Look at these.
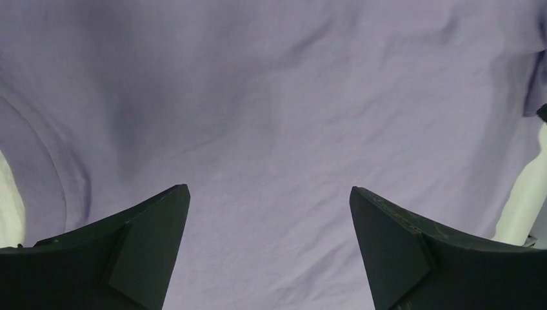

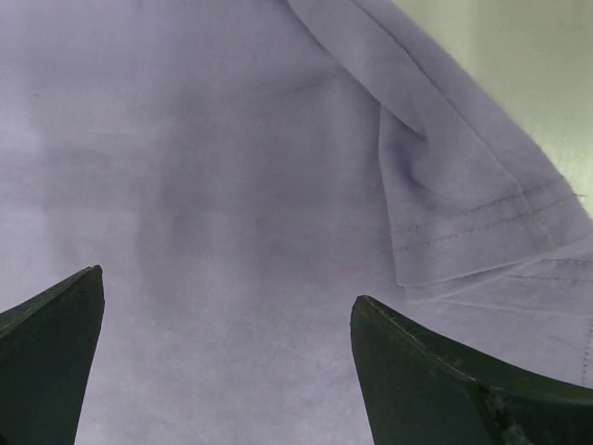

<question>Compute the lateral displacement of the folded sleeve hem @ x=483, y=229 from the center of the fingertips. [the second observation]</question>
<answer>9.7cm right</answer>
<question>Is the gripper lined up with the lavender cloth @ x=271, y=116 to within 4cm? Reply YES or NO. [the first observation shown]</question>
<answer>YES</answer>
